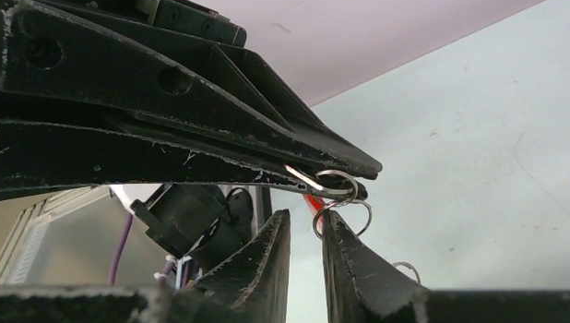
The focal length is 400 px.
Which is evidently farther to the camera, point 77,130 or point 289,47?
point 289,47

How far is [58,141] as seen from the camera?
0.369 ft

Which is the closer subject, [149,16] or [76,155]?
[76,155]

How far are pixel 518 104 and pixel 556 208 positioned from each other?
157 millimetres

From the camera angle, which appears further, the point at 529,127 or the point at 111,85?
the point at 529,127

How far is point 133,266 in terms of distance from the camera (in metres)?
0.611

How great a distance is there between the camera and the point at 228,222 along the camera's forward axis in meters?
0.500

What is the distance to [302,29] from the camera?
658mm

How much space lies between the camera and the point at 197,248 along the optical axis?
1.530 ft

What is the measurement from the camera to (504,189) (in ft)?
1.345

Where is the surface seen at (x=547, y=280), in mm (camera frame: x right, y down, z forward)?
(234, 105, 334)

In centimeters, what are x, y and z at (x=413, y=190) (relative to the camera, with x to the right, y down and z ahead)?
(15.4, 3.5, 46.5)

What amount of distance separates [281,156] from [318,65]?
1.952ft

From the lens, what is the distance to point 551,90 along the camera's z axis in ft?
1.528

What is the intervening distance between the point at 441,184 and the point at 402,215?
0.059 m

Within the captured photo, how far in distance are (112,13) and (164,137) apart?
47mm

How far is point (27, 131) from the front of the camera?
106 mm
